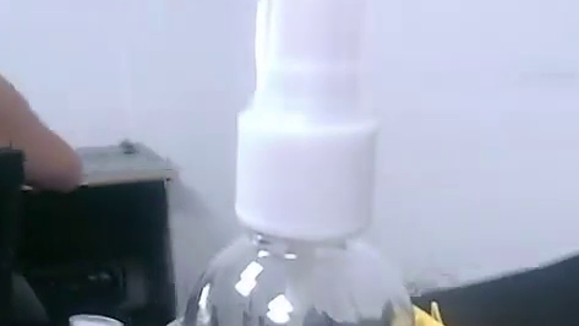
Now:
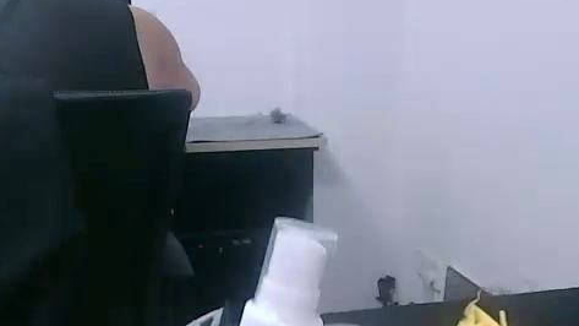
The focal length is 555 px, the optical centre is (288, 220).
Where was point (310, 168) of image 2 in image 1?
[163, 198]
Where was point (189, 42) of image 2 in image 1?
[27, 74]
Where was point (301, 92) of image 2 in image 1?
[150, 123]
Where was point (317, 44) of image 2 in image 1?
[163, 77]
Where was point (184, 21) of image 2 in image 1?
[20, 53]
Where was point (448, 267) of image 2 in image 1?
hidden
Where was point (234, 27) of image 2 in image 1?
[76, 59]
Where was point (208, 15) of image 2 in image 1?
[47, 47]
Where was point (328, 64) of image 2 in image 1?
[175, 96]
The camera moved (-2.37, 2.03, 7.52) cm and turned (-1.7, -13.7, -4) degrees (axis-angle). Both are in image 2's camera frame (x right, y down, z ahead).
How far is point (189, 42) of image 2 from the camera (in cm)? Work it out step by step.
Match in image 1: (27, 74)
Lens distortion: small
With the camera's turn undone = (27, 74) rotated by (1.7, 13.7, 4) degrees = (184, 56)
Shift in y = 56 − 42 = 14 px
Pixels from centre = 56 − 220 = -164 px
Depth = (focal length × move down − pixels from centre × move ahead) / shift = (555 × 2.03 − (-164) × 7.52) / 14 = (1126.65 − (-1233.28)) / 14 = 2359.93 / 14 = 168.6 cm
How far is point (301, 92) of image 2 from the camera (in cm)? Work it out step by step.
Match in image 1: (150, 123)
Lens distortion: small
With the camera's turn undone = (150, 123) rotated by (1.7, 13.7, 4) degrees = (292, 104)
Shift in y = 104 − 92 = 12 px
Pixels from centre = 104 − 220 = -116 px
Depth = (focal length × move down − pixels from centre × move ahead) / shift = (555 × 2.03 − (-116) × 7.52) / 12 = (1126.65 − (-872.32)) / 12 = 1998.97 / 12 = 166.6 cm
